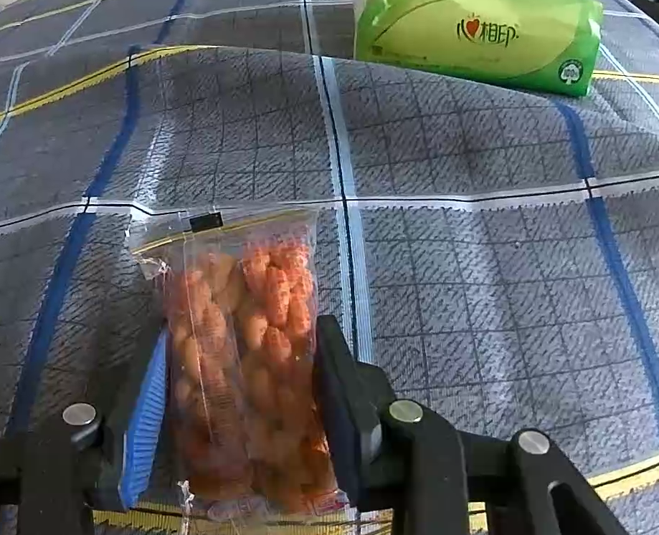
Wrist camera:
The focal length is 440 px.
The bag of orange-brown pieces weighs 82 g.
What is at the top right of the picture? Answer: It is a green plastic pack that looks like tissues.
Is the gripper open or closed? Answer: The gripper is partly open, with its jaws on either side of a clear bag.
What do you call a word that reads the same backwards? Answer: A palindrome
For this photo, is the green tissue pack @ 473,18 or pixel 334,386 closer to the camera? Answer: pixel 334,386
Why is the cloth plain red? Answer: The cloth isn't plain red; it is grey with blue, white and yellow stripes.
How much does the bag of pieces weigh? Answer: The bag of pieces weighs 82 g.
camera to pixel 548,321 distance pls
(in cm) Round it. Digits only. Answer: 13
